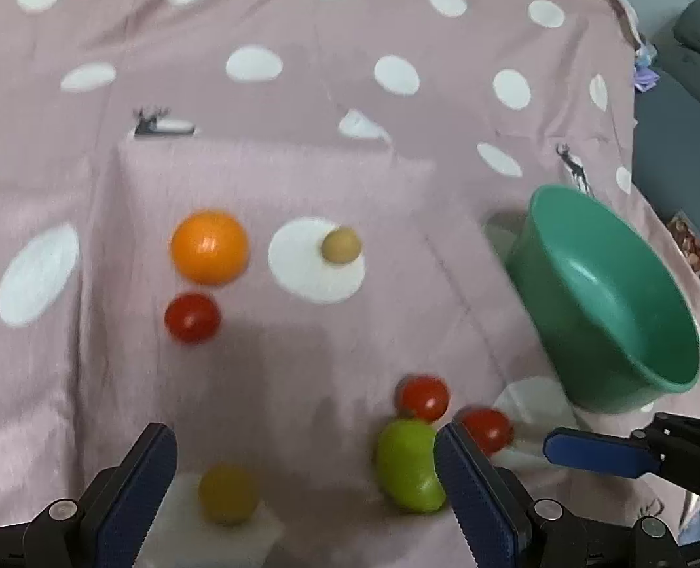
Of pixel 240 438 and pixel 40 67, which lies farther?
pixel 40 67

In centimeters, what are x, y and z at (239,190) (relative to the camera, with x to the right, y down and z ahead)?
(-8.0, -7.1, 28.6)

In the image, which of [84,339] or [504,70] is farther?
[504,70]

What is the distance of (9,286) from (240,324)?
0.151 m

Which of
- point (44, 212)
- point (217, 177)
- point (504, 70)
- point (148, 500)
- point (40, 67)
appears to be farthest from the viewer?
point (504, 70)

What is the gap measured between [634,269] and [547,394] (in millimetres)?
220

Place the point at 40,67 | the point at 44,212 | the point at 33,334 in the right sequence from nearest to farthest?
1. the point at 33,334
2. the point at 44,212
3. the point at 40,67

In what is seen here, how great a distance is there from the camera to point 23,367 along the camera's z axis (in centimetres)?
14.8

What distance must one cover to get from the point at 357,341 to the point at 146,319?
128mm

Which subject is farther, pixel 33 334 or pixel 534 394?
pixel 534 394

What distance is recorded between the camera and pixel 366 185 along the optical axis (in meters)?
0.327

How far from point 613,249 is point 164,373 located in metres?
0.412

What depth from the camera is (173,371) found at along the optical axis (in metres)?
0.196

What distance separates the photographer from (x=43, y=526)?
51mm

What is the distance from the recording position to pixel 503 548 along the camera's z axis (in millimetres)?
64

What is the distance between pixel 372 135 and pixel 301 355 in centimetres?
23.5

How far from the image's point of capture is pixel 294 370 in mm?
222

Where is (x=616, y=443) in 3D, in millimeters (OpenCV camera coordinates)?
(124, 68, 143)

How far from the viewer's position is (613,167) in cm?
61.8

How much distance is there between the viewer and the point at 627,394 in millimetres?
223

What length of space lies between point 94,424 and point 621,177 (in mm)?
849

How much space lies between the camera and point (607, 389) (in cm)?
23.0

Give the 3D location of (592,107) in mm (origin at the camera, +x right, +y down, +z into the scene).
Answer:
(434, -317, 570)
